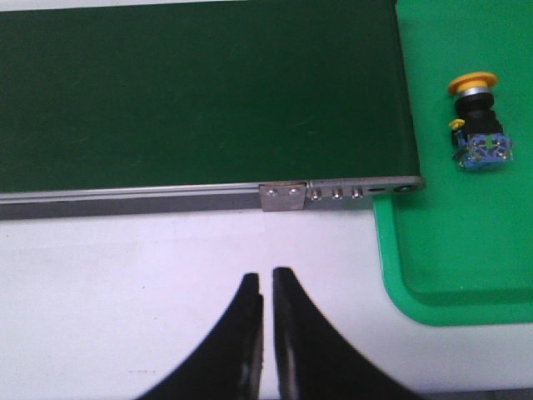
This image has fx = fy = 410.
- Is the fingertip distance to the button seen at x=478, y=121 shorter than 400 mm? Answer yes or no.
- Yes
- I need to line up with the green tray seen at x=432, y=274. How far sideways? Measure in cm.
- Right 12.8 cm
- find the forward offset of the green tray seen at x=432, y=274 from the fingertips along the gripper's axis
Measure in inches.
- 6.9 in
